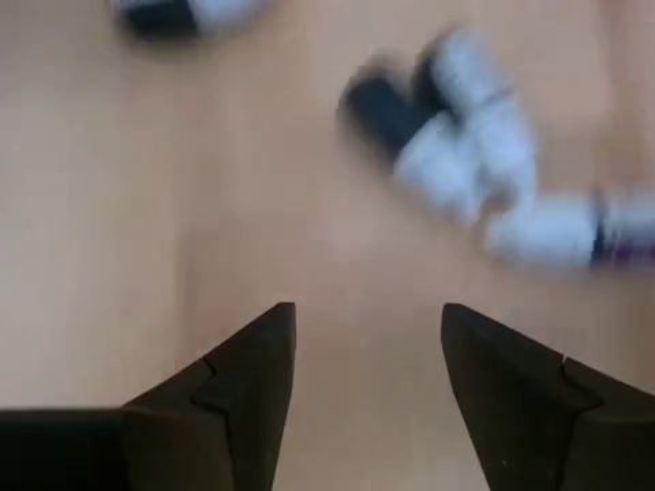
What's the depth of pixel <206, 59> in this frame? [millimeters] 139 mm
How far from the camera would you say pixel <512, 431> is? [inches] 2.9 in
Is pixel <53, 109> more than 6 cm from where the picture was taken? yep
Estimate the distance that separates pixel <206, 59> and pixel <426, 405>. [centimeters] 12.3 cm
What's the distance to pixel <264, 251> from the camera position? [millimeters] 130 mm
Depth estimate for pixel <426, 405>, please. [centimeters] 12.2 cm
